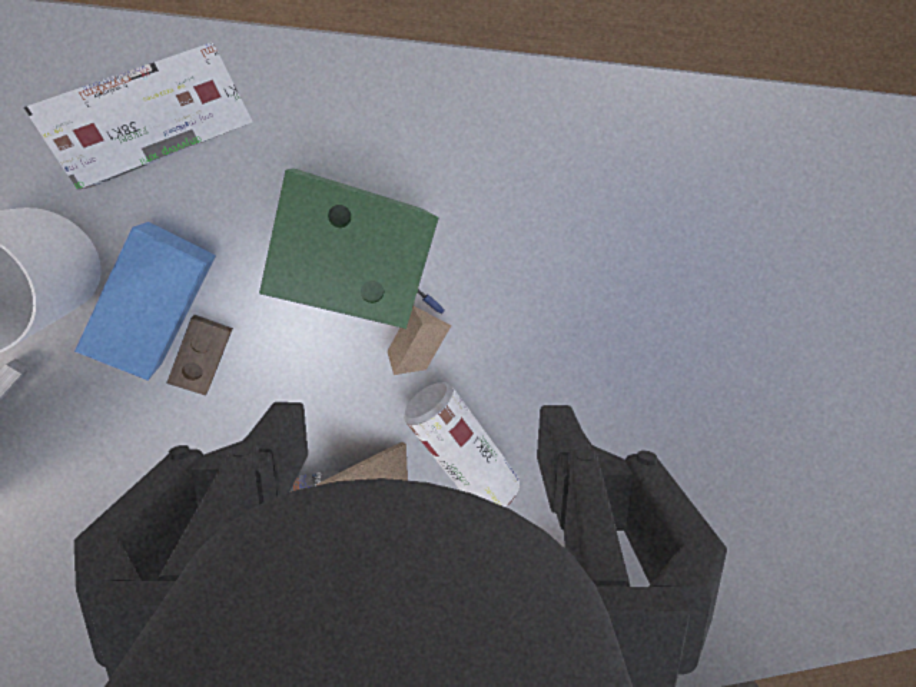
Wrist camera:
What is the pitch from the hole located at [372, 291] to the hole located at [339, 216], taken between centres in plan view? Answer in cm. About 5.7 cm
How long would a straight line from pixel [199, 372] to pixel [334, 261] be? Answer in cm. About 17.4 cm
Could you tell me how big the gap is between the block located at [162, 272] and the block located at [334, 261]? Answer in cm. About 4.2 cm
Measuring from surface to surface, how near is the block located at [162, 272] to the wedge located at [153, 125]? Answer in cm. About 3.6 cm
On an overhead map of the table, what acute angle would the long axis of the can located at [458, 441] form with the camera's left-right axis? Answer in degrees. About 57°
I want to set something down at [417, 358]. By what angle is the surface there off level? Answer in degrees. About 54°
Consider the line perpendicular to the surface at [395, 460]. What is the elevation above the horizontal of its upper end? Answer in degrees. About 56°
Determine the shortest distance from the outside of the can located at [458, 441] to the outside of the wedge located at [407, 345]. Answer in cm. About 1.5 cm
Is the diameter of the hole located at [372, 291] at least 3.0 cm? No
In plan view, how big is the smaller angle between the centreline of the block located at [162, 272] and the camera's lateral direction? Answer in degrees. About 58°
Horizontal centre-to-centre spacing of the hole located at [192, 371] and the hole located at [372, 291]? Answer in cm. About 16.6 cm
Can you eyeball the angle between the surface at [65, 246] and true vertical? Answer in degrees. About 0°
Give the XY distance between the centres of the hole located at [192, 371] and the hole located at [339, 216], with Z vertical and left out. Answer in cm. About 18.2 cm
